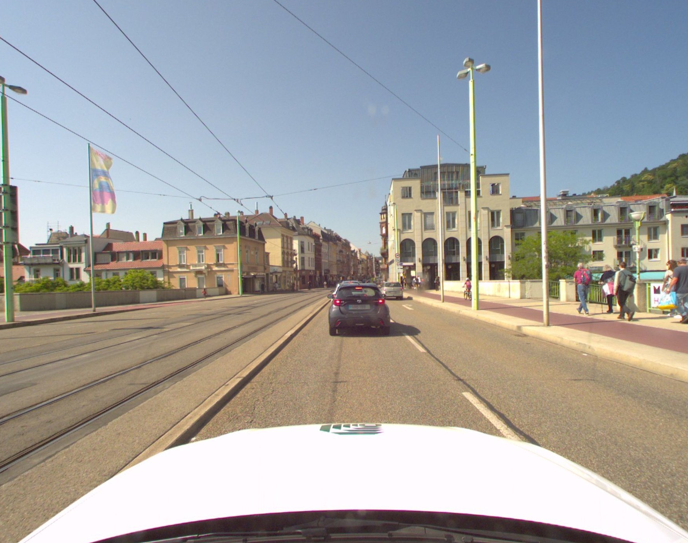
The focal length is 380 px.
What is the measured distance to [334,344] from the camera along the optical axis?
9137 mm

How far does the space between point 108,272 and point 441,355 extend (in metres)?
59.6

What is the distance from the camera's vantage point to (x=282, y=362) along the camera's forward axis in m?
7.15

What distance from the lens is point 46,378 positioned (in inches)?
237

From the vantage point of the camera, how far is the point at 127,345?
30.7 ft

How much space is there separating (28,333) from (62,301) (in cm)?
1369

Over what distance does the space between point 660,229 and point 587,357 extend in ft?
172

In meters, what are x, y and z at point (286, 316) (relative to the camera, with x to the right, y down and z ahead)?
(-2.51, 1.93, 16.42)

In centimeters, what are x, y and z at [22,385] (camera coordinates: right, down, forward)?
(-480, 169, 562)

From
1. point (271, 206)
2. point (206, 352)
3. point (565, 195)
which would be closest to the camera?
point (206, 352)

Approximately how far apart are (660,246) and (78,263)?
78.4m

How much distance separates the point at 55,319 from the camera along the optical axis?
743 inches

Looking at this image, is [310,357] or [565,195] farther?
[565,195]

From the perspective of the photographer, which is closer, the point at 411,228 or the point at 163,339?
the point at 163,339

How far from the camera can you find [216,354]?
7.73 meters

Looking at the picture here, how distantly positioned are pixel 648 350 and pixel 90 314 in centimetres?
2466

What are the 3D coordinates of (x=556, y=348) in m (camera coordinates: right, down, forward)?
(4.61, 1.66, 8.16)

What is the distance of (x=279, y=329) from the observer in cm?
1141

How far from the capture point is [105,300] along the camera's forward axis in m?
29.5

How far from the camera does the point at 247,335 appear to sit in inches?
421

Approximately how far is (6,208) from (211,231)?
36209 millimetres

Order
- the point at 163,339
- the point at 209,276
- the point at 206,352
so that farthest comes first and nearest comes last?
the point at 209,276 > the point at 163,339 > the point at 206,352

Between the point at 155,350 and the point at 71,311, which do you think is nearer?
the point at 155,350
